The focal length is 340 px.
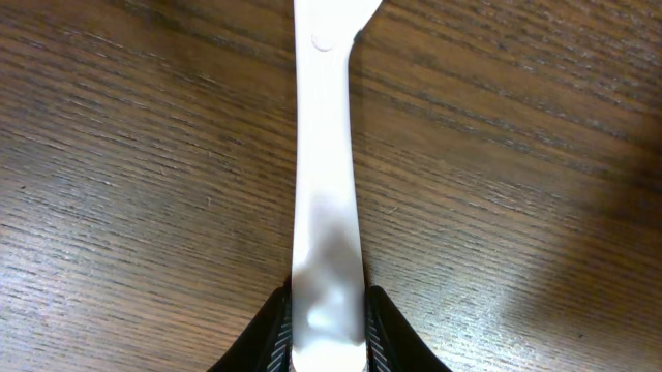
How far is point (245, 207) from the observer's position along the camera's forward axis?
0.090 m

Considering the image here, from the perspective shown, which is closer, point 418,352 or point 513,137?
point 418,352

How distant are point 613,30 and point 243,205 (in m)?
0.106

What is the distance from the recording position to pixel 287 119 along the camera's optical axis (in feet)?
0.279

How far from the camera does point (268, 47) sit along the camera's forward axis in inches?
3.16

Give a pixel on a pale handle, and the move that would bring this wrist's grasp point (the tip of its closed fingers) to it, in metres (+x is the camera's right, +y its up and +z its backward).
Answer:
(326,155), offset (-0.001, 0.042, 0.009)

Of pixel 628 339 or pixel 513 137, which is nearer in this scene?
pixel 513 137

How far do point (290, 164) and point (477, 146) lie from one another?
5.0 centimetres

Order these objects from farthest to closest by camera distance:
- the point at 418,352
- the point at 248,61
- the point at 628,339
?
1. the point at 628,339
2. the point at 248,61
3. the point at 418,352

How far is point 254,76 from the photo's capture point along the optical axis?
0.082 m

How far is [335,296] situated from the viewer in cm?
9.4

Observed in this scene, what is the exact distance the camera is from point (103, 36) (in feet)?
0.254

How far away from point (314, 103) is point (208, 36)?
0.029 metres

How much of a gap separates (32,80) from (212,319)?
0.249ft

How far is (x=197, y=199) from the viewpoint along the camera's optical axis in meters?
0.089

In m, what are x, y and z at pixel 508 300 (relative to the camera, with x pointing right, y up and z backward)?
(0.055, -0.035, -0.104)

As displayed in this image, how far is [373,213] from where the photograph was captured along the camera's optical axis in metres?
0.093

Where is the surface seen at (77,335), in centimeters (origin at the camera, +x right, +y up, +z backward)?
(-7.4, -4.3, -9.6)
